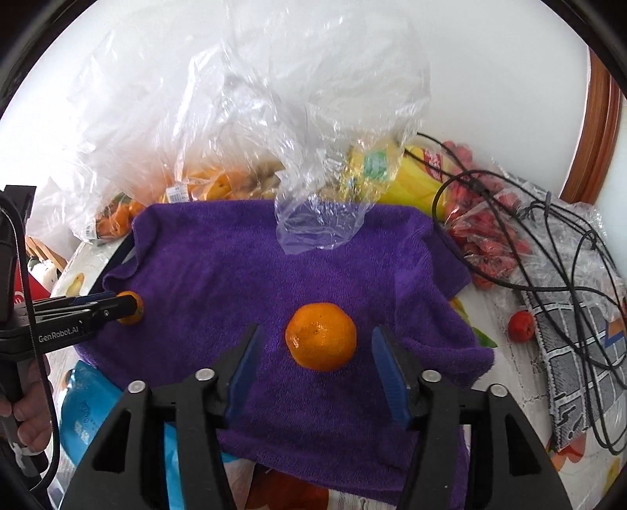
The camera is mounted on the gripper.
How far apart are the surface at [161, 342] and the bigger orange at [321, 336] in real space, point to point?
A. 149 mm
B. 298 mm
A

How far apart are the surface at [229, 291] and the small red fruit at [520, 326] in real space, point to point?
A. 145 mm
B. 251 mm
B

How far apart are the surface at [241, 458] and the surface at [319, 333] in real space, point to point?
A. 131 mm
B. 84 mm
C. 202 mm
B

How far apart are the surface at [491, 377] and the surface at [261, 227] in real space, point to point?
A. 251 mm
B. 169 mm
A

